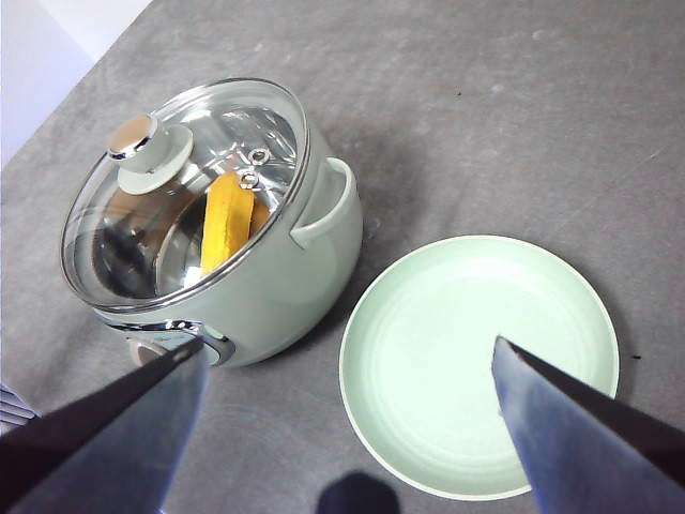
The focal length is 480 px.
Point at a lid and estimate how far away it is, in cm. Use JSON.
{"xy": [194, 179], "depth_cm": 47.7}
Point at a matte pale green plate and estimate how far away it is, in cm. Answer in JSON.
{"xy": [476, 304], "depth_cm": 39.3}
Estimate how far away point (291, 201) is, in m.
0.350
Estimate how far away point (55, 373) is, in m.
0.536
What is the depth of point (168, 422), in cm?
8.7
